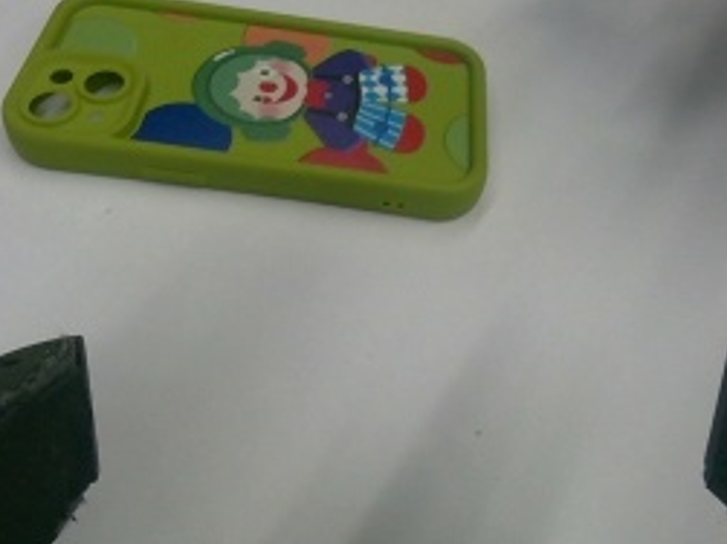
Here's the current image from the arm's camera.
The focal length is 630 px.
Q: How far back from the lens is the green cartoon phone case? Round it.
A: ~8 inches
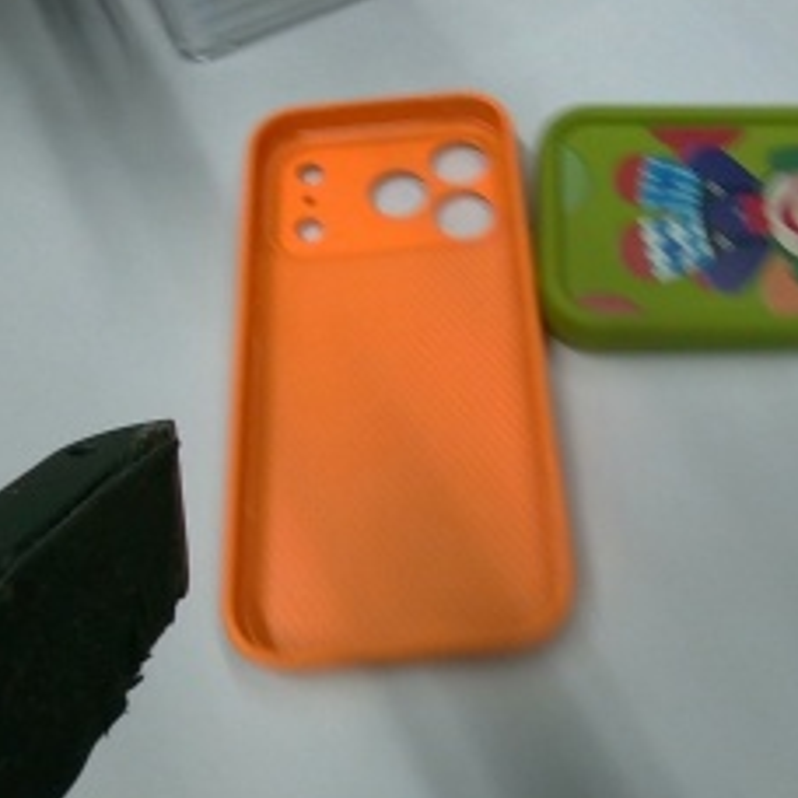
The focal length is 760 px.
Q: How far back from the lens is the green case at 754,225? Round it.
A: ~8 inches
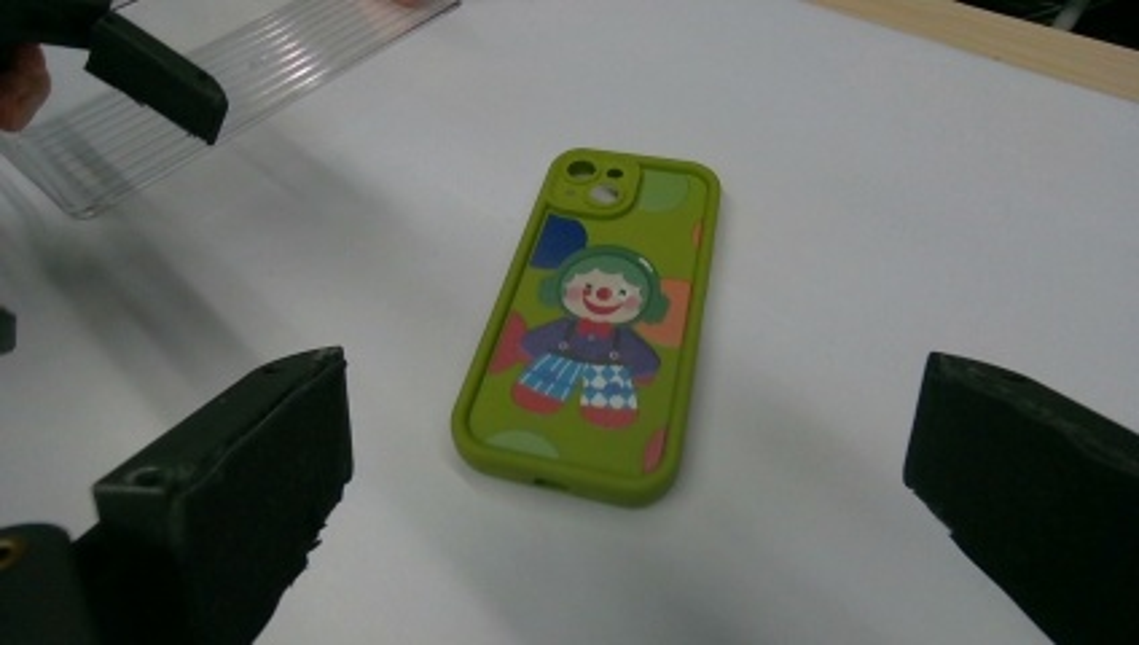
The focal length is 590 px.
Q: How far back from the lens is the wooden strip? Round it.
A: ~13 inches
